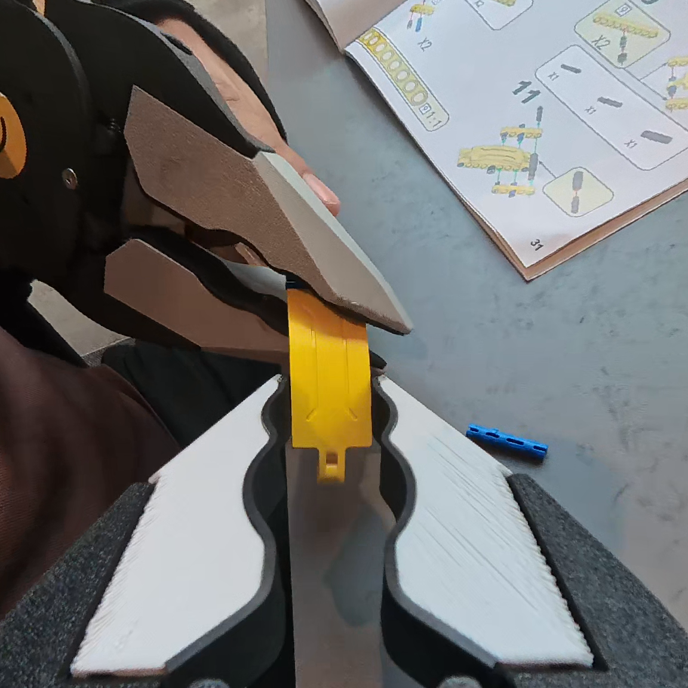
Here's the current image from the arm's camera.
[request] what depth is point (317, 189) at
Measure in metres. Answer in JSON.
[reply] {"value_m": 0.171}
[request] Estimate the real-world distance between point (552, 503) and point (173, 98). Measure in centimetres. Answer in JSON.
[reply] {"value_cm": 14.0}
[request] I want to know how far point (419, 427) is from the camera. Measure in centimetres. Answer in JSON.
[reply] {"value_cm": 11.0}
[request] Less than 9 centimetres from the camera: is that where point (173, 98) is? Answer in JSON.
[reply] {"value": false}
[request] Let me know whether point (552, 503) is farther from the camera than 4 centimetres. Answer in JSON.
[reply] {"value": true}
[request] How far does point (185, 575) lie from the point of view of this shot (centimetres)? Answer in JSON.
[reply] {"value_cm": 6.9}
